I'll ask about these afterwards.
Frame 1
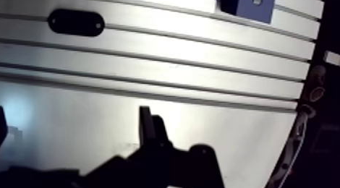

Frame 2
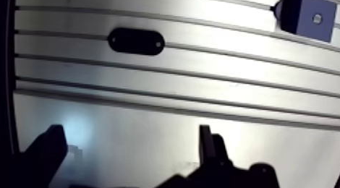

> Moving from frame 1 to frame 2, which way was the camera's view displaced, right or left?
Left
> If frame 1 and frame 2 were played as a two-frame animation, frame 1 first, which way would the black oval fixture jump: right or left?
Right
